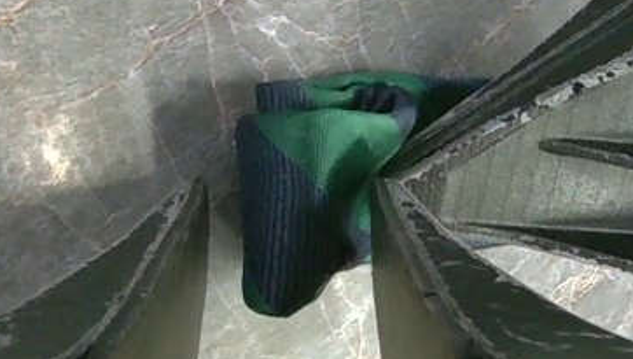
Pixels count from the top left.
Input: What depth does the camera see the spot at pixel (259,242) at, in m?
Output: 0.138 m
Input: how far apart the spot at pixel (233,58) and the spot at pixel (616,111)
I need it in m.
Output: 0.078 m
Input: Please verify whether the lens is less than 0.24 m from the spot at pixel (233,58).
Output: yes
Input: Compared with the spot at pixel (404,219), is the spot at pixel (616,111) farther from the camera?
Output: yes
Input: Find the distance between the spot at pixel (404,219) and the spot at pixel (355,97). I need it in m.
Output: 0.046 m
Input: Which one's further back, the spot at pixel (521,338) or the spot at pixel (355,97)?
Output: the spot at pixel (355,97)
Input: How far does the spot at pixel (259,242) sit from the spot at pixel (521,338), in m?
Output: 0.067 m
